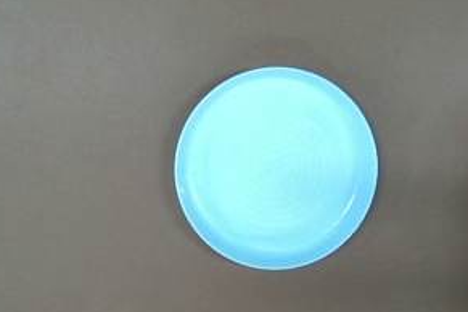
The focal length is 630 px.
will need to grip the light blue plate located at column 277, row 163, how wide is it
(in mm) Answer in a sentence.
For the light blue plate located at column 277, row 163, the width is 185 mm.

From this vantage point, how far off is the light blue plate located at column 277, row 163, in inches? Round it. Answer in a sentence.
The camera is separated from the light blue plate located at column 277, row 163 by 23 in.

